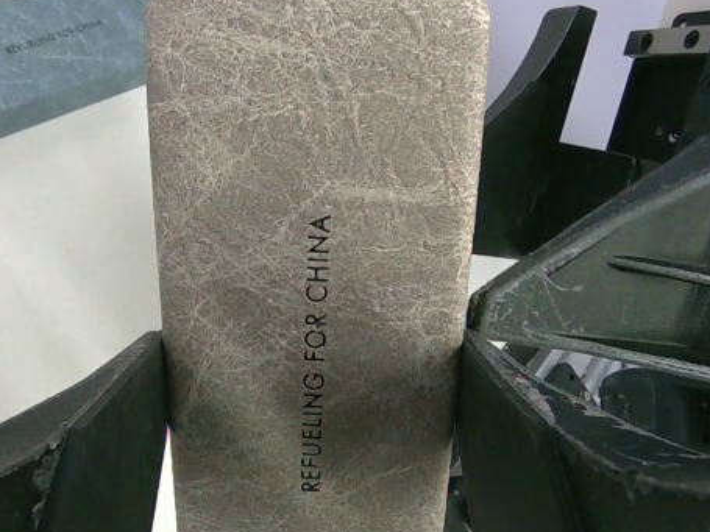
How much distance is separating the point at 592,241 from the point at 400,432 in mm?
63

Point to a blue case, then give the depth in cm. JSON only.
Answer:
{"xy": [16, 58], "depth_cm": 33.3}

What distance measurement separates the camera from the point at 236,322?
0.122m

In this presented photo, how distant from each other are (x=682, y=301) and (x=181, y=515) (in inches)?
5.17

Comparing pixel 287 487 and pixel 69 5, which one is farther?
pixel 69 5

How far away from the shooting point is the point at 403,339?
125 millimetres

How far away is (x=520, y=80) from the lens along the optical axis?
23.7cm

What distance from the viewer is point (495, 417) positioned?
0.108 meters

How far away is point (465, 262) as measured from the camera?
124 millimetres

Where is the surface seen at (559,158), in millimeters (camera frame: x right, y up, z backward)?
(79, 42, -241)

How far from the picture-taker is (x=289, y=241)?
0.388 ft

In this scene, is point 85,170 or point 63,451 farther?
point 85,170

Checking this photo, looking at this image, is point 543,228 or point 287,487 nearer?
point 287,487

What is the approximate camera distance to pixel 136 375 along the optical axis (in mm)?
110

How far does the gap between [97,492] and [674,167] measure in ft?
0.460

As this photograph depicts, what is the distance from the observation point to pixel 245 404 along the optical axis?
0.126m

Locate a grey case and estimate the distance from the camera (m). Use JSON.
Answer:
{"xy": [312, 300], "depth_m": 0.122}

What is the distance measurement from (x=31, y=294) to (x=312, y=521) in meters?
0.262

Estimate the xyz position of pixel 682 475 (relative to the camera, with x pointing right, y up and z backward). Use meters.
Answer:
(0.034, -0.022, -0.065)
